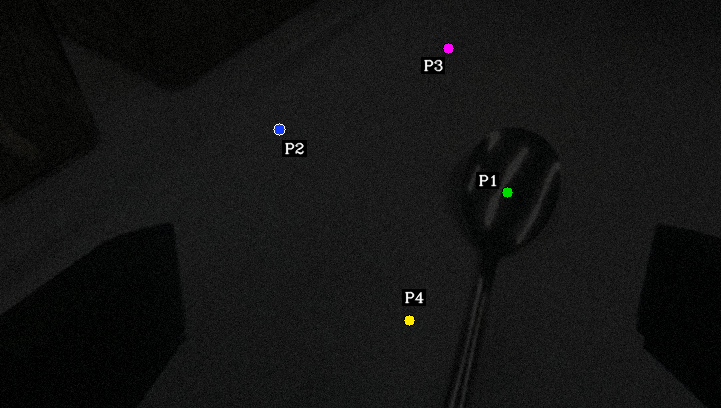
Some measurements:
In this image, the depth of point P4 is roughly 14.8 centimetres.
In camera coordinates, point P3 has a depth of 25.5 centimetres.
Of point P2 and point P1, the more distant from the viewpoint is point P2.
